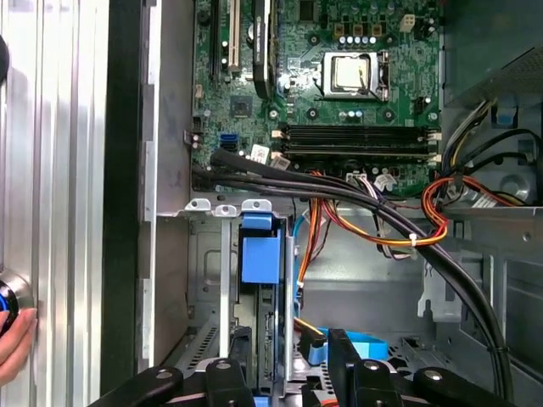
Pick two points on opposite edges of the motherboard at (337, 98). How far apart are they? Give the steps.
True size ≈ 24.4 cm
Edge pixels: (193, 98), (438, 98)
Apparent size = 438 − 193 = 245 px
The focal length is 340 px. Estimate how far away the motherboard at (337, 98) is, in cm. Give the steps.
Depth = focal length × true size ÷ apparent size = 340 × 24.4 ÷ 245 = 33.9 cm
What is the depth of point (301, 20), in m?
0.334
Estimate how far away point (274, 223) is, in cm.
19.9
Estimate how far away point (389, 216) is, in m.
0.266
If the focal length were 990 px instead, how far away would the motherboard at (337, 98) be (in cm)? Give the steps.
Depth = focal length × true size ÷ apparent size = 990 × 24.4 ÷ 245 = 98.6 cm
